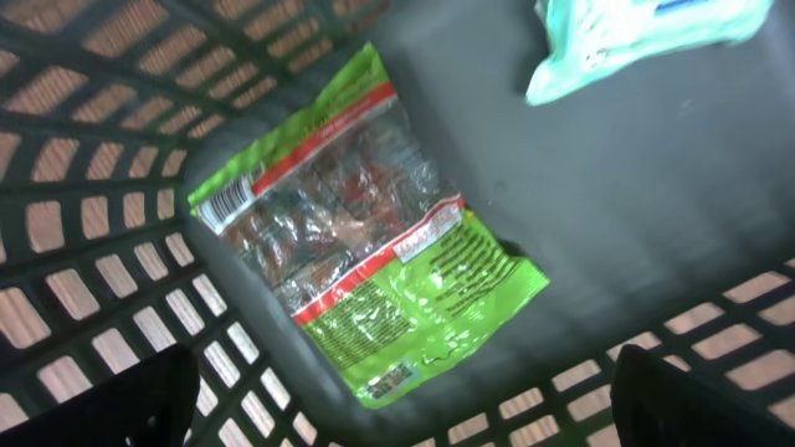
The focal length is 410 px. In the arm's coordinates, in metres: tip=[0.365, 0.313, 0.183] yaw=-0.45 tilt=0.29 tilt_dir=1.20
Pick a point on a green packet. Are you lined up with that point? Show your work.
Green packet: at (336, 210)
Where the gripper would land: (403, 248)
Offset right in the image ≈ -0.037 m
Offset up in the image ≈ 0.021 m
Image right, in the arm's axes = (cos(yaw), sin(yaw)) = (cos(-0.45), sin(-0.45)) = (0.900, -0.435)
Image up, in the arm's axes = (-sin(yaw), cos(yaw)) = (0.435, 0.900)
Move = offset right * image right + offset up * image up = -0.037 * (0.900, -0.435) + 0.021 * (0.435, 0.900) = (-0.024, 0.035) m
Target = tip + move = (0.365, 0.313) + (-0.024, 0.035) = (0.341, 0.348) m
Distance to move = sqrt((-0.024)^2 + 0.035^2) = 0.042 m
Lined up (within 0.02 m)? 0.042 >= 0.02, so no
